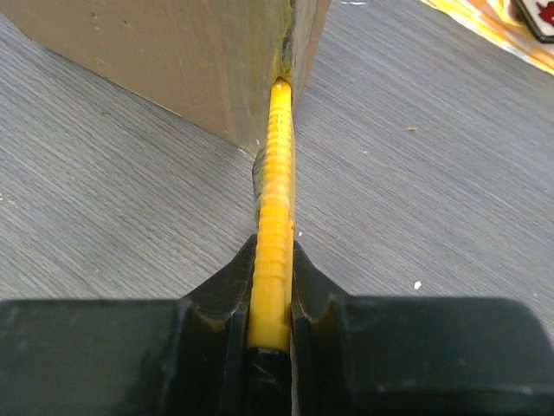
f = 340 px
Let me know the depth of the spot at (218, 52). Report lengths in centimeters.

14.5 centimeters or so.

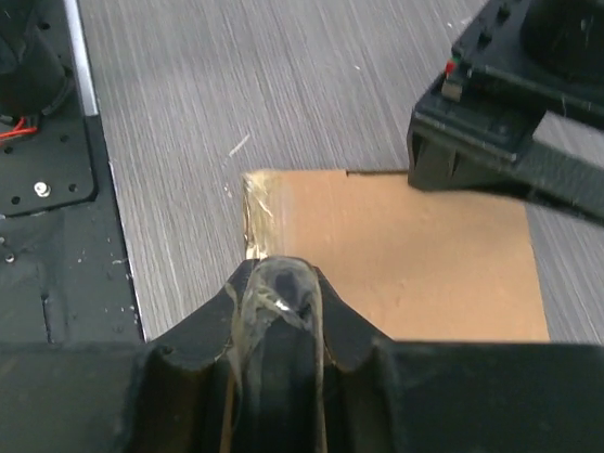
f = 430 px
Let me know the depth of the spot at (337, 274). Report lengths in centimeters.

26.0 centimeters or so.

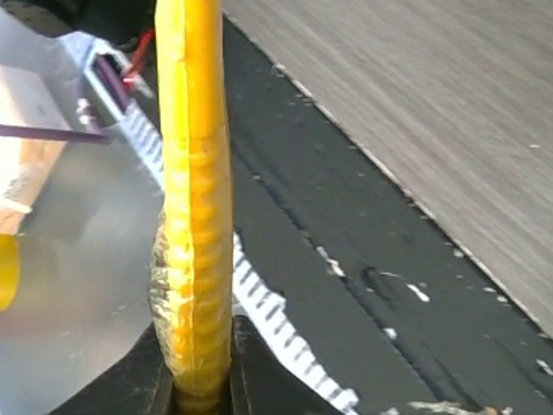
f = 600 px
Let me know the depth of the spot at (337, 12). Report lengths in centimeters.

37.6 centimeters or so.

